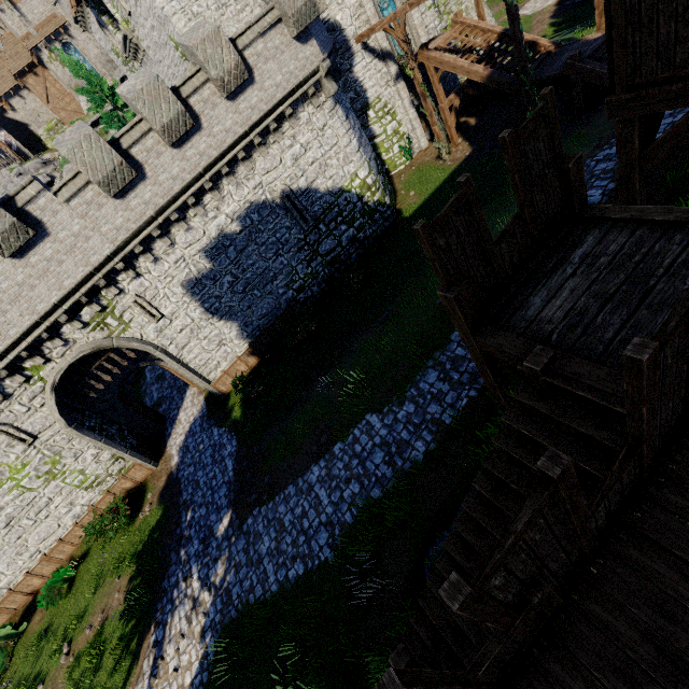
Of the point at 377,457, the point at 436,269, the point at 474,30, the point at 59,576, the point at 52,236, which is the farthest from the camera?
the point at 474,30

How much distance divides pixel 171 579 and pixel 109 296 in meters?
11.5

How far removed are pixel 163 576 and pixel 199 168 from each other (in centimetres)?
1630

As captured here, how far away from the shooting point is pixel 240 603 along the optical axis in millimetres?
10727

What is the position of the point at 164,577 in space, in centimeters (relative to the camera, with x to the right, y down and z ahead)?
(-689, 891, 1316)

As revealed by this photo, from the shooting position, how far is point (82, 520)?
1706cm

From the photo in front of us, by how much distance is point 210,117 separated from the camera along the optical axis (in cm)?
1397

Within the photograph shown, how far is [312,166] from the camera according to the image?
1725 cm

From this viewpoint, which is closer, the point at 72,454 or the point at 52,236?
the point at 52,236

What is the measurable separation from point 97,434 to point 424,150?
2630cm

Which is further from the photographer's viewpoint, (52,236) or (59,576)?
(59,576)

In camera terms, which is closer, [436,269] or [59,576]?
[436,269]

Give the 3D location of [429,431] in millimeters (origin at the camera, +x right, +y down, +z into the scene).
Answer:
(2281, 2339, 9297)

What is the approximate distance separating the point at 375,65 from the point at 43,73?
44.1 m

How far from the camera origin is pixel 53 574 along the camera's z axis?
53.2 feet

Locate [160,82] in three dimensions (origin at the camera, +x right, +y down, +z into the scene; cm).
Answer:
(-661, -945, 1241)

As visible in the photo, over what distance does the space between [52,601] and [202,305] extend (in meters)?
14.7

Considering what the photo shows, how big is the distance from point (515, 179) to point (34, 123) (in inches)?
2431

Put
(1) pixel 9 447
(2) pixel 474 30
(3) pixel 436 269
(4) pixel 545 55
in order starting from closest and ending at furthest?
(3) pixel 436 269
(1) pixel 9 447
(4) pixel 545 55
(2) pixel 474 30

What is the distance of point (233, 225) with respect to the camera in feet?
53.3

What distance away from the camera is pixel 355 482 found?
399 inches

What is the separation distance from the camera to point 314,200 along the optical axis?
58.8ft

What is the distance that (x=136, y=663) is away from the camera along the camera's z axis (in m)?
11.5
